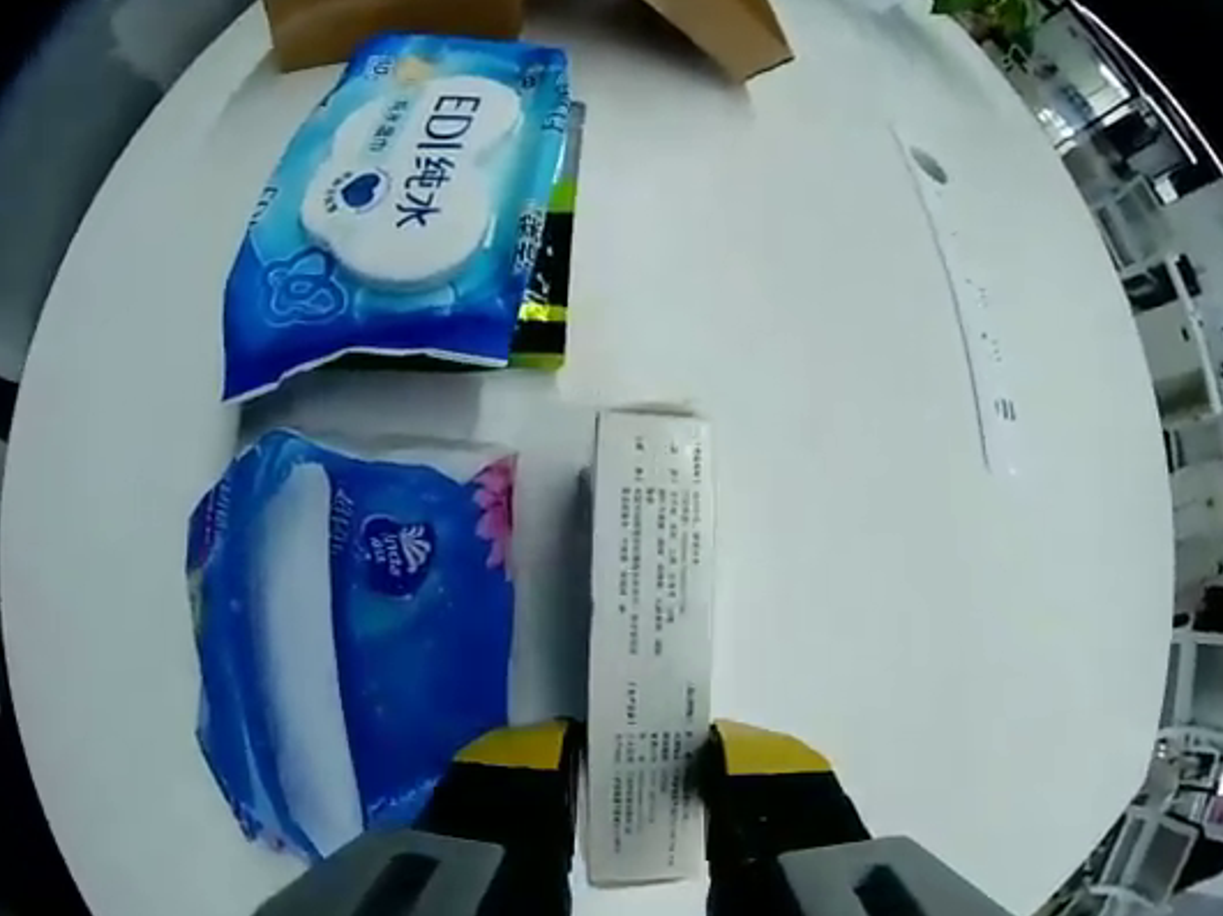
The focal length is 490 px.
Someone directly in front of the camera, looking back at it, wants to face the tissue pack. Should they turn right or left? Right.
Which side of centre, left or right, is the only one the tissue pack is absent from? Right.
